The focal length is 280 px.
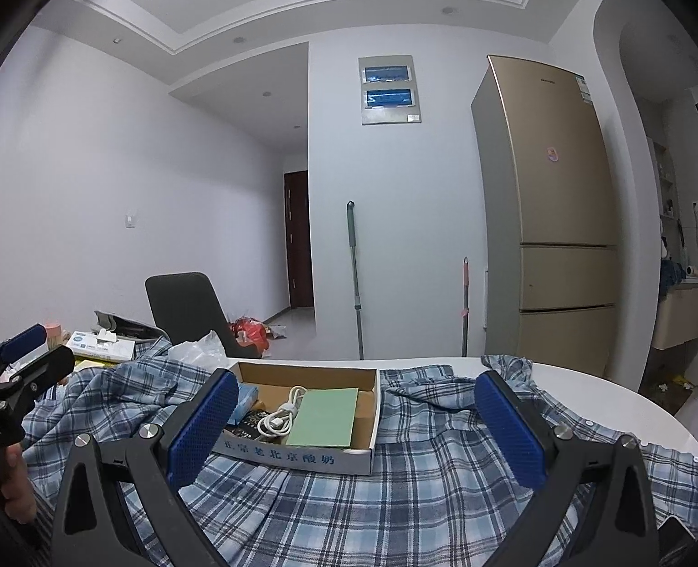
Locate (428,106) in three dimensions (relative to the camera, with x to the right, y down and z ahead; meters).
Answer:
(0.435, -0.990, 1.293)

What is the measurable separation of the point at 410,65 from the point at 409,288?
133.3 cm

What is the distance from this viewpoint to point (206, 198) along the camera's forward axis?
2.37 m

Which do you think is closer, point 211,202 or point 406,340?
point 406,340

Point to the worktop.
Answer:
(629, 396)

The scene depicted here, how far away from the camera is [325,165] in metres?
1.45

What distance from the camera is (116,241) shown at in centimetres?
134.9

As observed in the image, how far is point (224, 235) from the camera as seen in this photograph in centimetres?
272.7

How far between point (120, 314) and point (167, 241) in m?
0.73

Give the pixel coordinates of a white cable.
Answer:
(278, 419)

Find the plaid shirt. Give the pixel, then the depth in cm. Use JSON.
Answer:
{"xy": [356, 510], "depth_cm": 18.9}

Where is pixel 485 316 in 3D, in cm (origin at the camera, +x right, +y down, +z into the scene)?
(74.1, 17.6, 138.8)

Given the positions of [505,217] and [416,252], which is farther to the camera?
[416,252]

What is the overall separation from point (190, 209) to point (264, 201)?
1577 mm

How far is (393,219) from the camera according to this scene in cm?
141.9

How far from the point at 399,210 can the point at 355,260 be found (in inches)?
13.85

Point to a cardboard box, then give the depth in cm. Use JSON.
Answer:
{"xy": [305, 455], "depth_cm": 23.6}

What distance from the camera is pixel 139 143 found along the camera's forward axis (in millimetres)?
1422

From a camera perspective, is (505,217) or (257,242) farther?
(257,242)

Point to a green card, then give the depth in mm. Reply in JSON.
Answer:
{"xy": [324, 419], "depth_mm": 285}

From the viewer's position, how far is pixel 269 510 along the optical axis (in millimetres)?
182

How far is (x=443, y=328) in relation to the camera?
1.43 meters
